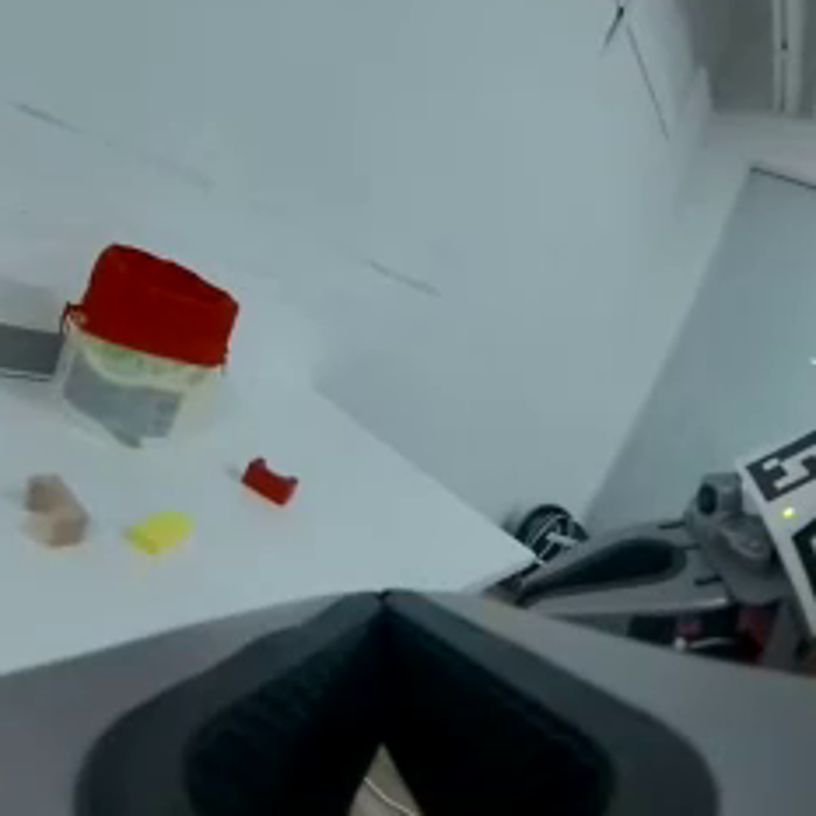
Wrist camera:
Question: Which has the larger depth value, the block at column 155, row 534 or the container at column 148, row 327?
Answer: The container.

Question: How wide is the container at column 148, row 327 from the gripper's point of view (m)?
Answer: Around 0.181 m.

